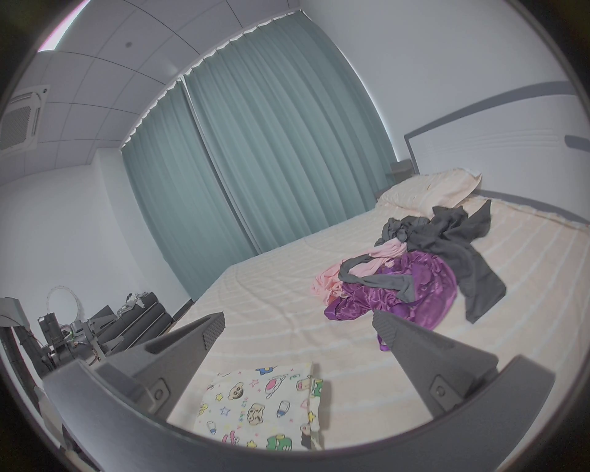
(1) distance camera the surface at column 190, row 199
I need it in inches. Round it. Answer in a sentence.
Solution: From the viewpoint of this photo, the surface at column 190, row 199 is 68 inches away.
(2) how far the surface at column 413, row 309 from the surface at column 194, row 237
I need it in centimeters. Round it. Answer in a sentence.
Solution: The estimated distance from the surface at column 194, row 237 to the surface at column 413, row 309 is 228 centimeters.
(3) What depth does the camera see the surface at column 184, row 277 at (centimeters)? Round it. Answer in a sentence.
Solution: The surface at column 184, row 277 sits 216 centimeters from the camera.
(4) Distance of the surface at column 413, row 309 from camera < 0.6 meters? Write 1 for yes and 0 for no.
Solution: 1
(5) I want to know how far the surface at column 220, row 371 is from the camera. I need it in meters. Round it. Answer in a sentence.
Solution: From the lens, the surface at column 220, row 371 is about 0.38 meters away.
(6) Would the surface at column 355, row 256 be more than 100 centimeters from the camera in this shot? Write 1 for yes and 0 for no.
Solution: 0
